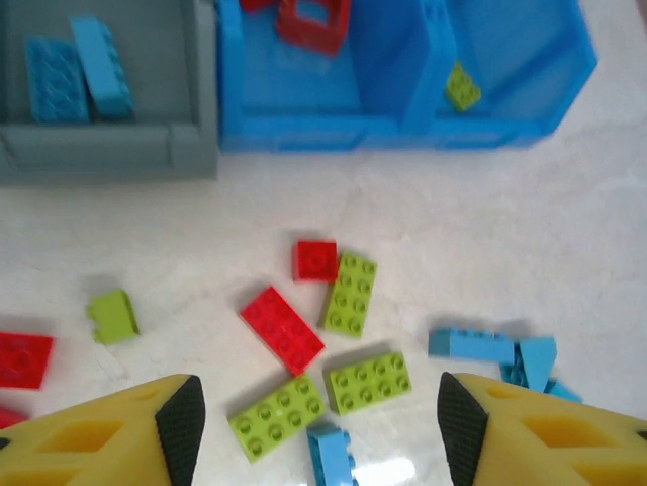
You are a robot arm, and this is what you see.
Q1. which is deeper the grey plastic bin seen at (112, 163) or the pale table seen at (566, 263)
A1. pale table

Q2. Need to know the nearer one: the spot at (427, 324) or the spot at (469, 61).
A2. spot at (427, 324)

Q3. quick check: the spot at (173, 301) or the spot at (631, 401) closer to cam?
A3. spot at (173, 301)

